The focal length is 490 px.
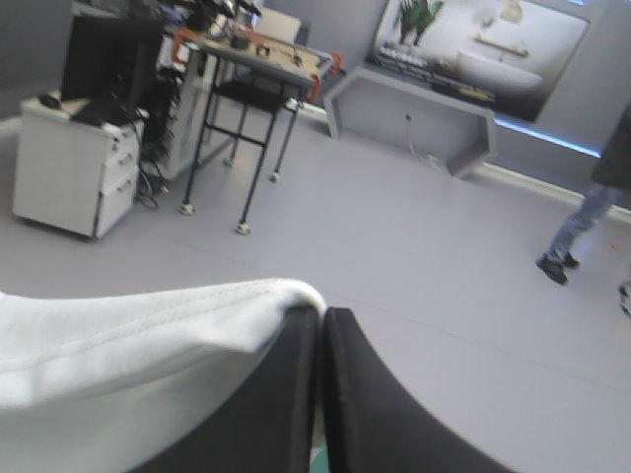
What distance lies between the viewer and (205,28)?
254.3cm

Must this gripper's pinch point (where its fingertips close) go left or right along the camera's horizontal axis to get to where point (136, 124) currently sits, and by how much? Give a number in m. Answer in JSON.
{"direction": "left", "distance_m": 0.839}

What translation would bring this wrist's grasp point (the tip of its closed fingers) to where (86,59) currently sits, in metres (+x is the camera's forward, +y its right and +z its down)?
(1.801, -0.896, -0.634)

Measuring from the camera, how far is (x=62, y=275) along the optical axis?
201.8cm

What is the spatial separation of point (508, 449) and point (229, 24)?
7.982ft

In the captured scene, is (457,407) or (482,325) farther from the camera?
(482,325)

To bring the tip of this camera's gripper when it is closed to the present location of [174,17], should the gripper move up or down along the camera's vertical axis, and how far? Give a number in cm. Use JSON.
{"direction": "up", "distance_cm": 107.6}

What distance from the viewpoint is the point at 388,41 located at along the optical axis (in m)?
4.93

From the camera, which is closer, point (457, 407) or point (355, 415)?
point (355, 415)

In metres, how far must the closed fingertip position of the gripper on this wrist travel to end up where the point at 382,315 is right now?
2.39

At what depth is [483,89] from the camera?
4.96 m

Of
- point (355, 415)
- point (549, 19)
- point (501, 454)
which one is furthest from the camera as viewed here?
point (549, 19)

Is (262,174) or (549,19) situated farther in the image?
(549,19)

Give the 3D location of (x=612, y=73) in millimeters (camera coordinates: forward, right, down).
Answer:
(4698, 2846, -1338)

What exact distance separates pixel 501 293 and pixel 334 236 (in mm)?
1090

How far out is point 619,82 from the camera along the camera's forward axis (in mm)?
4720

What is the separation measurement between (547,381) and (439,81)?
3407 mm

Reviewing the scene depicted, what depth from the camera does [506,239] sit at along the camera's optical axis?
3.85 metres

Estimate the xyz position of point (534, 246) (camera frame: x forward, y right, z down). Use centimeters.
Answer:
(390.5, 175.0, 26.8)

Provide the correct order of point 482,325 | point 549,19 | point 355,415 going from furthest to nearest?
1. point 549,19
2. point 482,325
3. point 355,415

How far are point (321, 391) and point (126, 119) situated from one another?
228.0cm

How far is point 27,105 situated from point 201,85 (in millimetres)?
1034

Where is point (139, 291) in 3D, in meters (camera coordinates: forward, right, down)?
(2.063, -0.740, 0.329)

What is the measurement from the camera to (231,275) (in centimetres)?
235.7

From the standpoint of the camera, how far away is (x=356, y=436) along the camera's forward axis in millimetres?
67

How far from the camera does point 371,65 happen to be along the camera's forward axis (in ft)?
16.58

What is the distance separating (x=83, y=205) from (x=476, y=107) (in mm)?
3848
